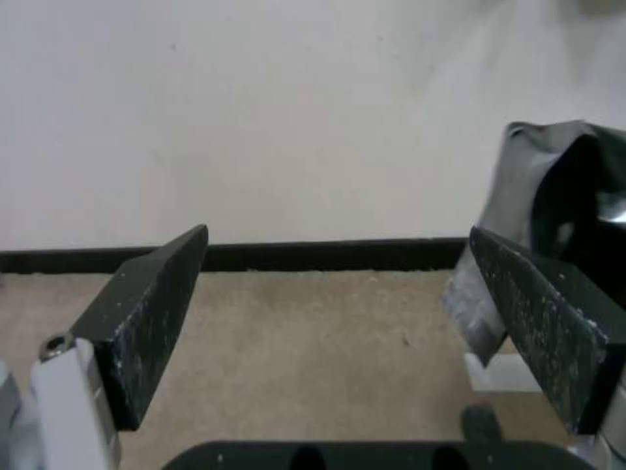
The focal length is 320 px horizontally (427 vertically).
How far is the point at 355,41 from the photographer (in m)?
0.496

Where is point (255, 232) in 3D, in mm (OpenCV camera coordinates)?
(-119, -7, 672)

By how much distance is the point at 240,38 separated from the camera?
520 millimetres

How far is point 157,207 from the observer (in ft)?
2.263

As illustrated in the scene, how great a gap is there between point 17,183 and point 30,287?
8.22 inches

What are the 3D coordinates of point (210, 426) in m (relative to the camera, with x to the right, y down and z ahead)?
(-0.172, 0.239, 0.534)

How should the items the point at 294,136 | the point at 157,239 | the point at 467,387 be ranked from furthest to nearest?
the point at 157,239 → the point at 294,136 → the point at 467,387

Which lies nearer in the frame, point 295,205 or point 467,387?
point 467,387

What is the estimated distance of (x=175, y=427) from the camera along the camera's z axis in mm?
556

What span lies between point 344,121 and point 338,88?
43 mm

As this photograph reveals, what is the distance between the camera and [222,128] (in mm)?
590

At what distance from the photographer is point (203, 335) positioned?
2.134 feet

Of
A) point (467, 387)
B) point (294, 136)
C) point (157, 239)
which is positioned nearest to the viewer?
point (467, 387)

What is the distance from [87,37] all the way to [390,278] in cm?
64.8

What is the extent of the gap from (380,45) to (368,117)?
87 millimetres

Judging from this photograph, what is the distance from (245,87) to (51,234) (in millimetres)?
604

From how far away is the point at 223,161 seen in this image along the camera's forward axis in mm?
616

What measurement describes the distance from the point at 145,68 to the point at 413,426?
2.040 ft

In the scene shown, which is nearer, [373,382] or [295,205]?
[373,382]

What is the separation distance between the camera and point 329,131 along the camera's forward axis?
0.561m

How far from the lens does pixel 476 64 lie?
0.484 metres

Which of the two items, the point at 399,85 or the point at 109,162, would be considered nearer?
the point at 399,85

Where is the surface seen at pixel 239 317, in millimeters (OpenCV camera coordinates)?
(-146, 121, 641)
